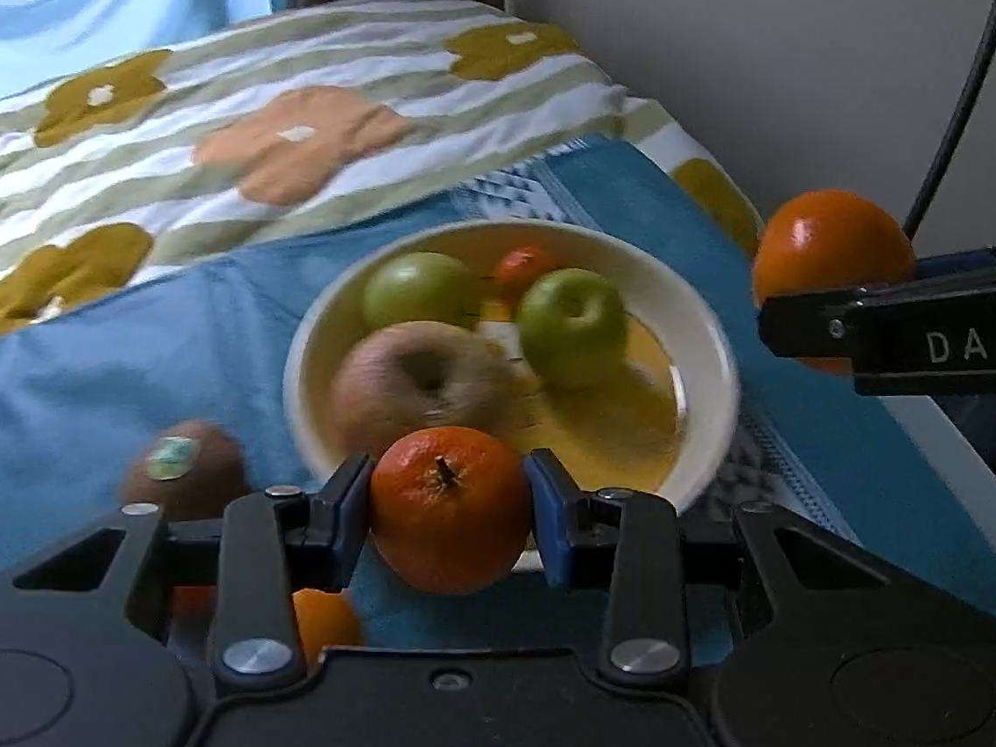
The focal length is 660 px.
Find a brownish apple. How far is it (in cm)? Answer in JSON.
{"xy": [415, 383], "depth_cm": 24.2}
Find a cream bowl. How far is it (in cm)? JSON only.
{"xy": [714, 343], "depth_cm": 29.2}
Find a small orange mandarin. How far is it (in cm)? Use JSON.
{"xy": [450, 508], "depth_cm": 12.1}
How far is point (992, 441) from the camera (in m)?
0.340
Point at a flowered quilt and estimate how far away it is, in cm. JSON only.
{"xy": [288, 132], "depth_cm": 87.6}
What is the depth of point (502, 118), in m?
0.866
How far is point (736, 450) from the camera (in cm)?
28.7
